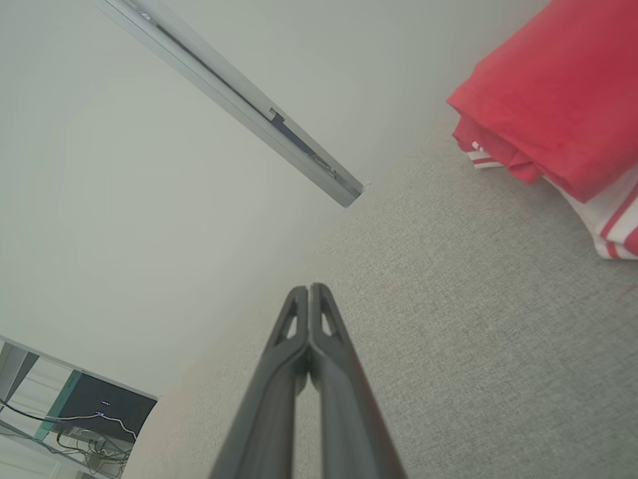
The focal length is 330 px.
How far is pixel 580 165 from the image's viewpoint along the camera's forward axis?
0.497 ft

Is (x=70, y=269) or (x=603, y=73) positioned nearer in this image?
(x=603, y=73)

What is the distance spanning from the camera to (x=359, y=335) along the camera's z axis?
275 mm

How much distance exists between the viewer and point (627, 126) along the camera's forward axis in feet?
0.473

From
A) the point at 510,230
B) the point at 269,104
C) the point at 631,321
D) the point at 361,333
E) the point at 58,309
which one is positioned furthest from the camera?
the point at 58,309

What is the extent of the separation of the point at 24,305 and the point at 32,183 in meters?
0.416

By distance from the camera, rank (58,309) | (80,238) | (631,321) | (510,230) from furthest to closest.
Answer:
(58,309)
(80,238)
(510,230)
(631,321)

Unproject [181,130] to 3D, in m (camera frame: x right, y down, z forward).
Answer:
(-0.288, -0.226, 0.689)

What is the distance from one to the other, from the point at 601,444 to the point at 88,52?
854 mm

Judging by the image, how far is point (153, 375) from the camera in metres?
1.065

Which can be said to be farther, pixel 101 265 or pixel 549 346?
pixel 101 265

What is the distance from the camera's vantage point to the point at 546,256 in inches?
7.75

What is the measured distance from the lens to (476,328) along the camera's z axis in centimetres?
20.1

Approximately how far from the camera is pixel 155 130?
68.7cm

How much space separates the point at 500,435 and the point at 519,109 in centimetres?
18.2

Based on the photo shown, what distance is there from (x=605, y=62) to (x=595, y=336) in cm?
13.5

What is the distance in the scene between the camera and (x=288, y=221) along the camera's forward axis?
80.1 cm

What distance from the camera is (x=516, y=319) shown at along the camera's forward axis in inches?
7.38

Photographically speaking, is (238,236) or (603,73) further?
(238,236)

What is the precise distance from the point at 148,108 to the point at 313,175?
361mm

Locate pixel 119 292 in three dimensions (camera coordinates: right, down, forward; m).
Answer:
(-0.561, 0.147, 0.888)

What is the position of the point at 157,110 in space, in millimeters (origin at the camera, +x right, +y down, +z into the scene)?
(-328, -260, 668)

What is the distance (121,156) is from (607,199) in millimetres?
805
